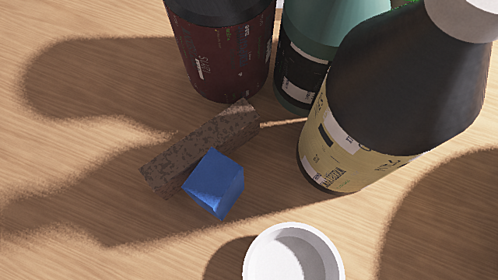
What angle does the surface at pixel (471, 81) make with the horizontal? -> 60°
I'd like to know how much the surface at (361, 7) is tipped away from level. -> 56°
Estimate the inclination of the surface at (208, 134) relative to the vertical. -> 90°
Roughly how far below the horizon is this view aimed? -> 71°
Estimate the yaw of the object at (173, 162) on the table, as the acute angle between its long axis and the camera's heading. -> 52°
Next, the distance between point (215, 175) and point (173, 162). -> 5 centimetres
